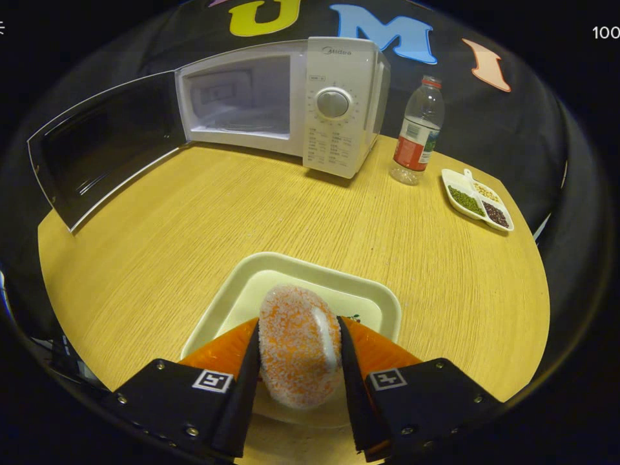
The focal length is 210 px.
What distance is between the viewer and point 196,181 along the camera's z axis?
0.28 m

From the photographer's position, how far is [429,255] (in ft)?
0.69

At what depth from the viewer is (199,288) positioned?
16.7 centimetres

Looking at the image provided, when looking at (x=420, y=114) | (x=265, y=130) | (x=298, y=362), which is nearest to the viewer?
(x=298, y=362)

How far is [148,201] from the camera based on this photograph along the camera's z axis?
0.25 m

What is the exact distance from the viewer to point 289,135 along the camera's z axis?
300 mm

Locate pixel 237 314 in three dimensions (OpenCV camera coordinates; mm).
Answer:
(-61, 78, 154)

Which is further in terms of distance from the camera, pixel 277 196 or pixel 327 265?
pixel 277 196

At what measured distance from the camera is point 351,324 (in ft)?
0.41

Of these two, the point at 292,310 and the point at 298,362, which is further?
the point at 292,310

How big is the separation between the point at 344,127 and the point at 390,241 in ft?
0.53

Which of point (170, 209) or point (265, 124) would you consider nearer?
point (170, 209)

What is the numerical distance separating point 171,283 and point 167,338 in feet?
0.21

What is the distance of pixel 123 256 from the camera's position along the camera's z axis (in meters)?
0.18

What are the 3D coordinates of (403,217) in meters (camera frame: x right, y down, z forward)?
(0.124, -0.022, 0.253)

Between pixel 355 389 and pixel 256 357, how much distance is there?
5.8 cm

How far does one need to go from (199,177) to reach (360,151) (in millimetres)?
249

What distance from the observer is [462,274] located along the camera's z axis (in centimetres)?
19.1

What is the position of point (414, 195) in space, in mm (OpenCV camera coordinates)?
(166, -67, 292)

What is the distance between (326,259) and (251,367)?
0.448 ft

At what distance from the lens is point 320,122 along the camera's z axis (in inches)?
8.81

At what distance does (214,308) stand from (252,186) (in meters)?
0.20

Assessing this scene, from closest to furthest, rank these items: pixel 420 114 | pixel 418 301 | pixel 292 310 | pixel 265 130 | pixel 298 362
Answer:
1. pixel 298 362
2. pixel 292 310
3. pixel 418 301
4. pixel 420 114
5. pixel 265 130
